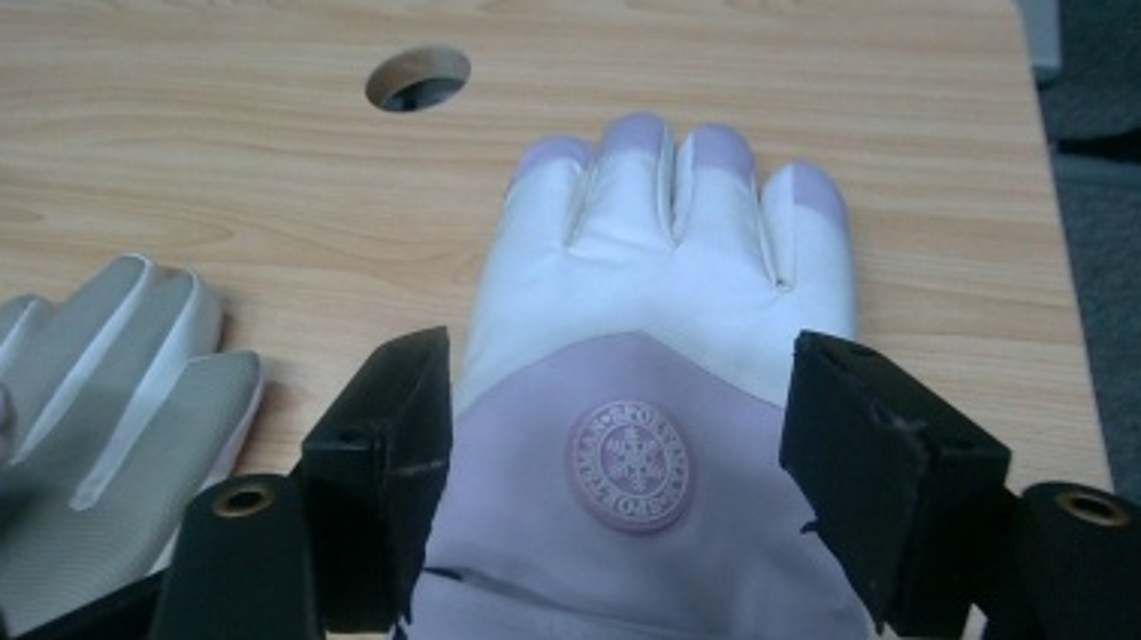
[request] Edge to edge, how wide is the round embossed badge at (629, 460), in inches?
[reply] Approx. 1.0 in
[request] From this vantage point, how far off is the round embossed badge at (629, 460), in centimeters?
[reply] Approx. 14.4 cm
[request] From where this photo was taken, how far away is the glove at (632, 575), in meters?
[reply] Approx. 0.133 m
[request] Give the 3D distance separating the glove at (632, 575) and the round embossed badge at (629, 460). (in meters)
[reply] Approx. 0.024 m
